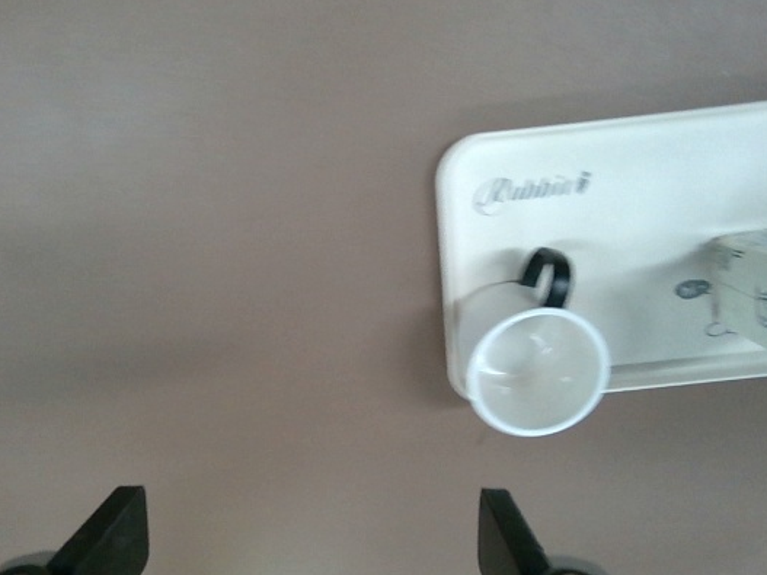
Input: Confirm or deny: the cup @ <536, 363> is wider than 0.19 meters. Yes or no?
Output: no
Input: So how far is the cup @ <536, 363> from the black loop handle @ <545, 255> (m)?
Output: It's about 0.112 meters.
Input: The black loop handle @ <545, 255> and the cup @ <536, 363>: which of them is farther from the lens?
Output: That would be the cup.
